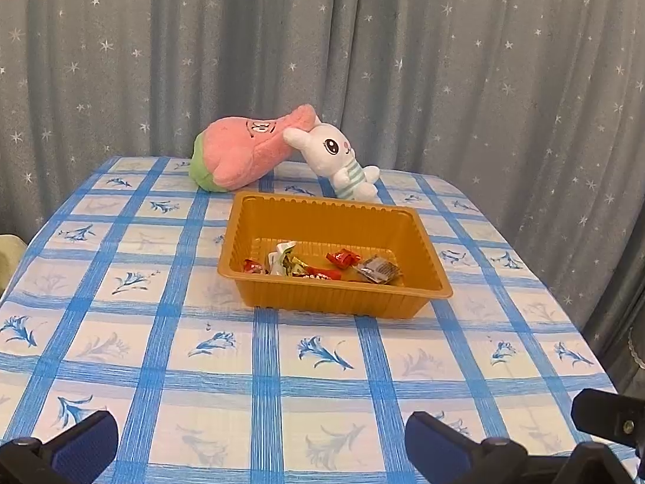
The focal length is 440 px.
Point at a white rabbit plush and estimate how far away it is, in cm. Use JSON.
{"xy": [336, 161], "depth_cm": 71.8}
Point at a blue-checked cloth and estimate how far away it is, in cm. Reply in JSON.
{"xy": [275, 365], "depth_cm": 46.1}
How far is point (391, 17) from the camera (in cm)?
75.7
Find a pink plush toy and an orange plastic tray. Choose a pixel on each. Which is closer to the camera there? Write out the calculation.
Pink plush toy: pixel (243, 152), depth ~ 72.0 cm
Orange plastic tray: pixel (415, 219), depth ~ 60.7 cm
Compare the depths: 60.7 < 72.0
Closer to the camera: orange plastic tray
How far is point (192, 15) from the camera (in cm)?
78.0
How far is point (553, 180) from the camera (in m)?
1.046
